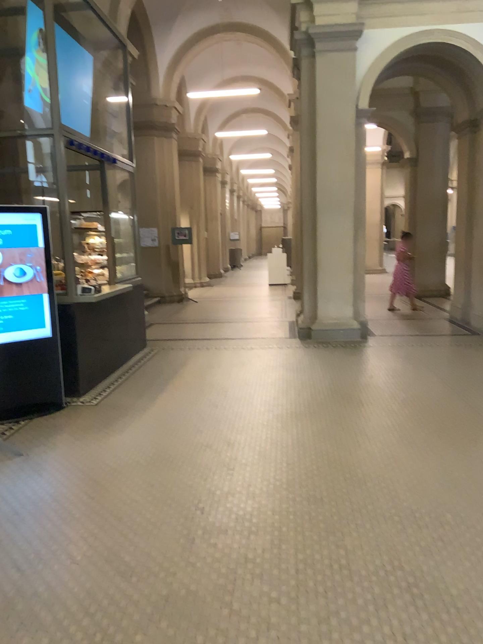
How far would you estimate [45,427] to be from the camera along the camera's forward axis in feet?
14.4

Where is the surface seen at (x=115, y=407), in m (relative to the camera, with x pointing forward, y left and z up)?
(4.84, 1.14, -0.79)

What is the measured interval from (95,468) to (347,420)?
1.98 meters

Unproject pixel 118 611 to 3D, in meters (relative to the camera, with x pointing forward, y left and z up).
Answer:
(2.18, 0.51, -1.18)

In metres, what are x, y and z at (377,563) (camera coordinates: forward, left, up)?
(2.44, -0.61, -1.11)

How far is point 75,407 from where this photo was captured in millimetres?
4902

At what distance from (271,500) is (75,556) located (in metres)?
1.08

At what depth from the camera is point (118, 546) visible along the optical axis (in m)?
2.64

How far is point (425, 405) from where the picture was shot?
15.1ft

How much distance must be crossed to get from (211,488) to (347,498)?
0.80 metres

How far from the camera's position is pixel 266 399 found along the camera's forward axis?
4.91 m

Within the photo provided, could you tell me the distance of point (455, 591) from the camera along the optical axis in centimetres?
224

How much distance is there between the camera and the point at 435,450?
3.68 m

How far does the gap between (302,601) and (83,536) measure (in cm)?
119

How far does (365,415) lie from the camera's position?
14.5ft

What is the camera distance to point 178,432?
13.7ft

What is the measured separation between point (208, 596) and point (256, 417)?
2.25m
